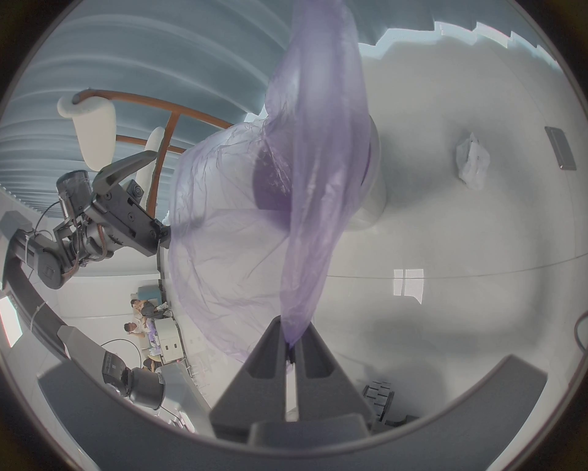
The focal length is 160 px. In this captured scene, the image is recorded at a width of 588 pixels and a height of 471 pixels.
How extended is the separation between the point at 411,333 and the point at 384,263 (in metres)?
0.18

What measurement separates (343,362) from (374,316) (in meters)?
0.19

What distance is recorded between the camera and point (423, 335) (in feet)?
0.86

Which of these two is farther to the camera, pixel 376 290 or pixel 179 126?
pixel 179 126

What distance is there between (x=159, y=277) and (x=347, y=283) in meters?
3.80

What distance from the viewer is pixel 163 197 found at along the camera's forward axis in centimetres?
148.9

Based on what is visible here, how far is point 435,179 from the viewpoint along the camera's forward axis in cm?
26.9

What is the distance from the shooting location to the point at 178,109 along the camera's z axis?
33.2cm

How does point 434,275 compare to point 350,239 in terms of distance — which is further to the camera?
point 350,239

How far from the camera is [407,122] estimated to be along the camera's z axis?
291 millimetres

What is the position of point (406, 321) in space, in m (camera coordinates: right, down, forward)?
(0.266, 0.199, 0.294)

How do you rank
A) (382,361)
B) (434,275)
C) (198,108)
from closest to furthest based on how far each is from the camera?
(434,275)
(382,361)
(198,108)

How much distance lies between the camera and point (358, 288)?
0.38m

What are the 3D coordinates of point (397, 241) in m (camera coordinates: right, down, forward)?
(0.240, 0.011, 0.326)

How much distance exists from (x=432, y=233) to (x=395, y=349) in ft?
0.96

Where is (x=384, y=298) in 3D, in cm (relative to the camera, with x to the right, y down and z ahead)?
(22.0, 15.0, 33.5)

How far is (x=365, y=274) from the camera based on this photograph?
37.0 centimetres

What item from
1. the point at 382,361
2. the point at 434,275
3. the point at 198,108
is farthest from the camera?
the point at 198,108

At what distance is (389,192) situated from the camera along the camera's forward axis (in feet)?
1.11

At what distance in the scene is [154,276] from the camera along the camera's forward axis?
258.1 centimetres

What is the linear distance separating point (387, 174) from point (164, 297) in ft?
12.61

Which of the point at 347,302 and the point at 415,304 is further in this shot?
the point at 347,302

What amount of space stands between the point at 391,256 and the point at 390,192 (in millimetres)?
154
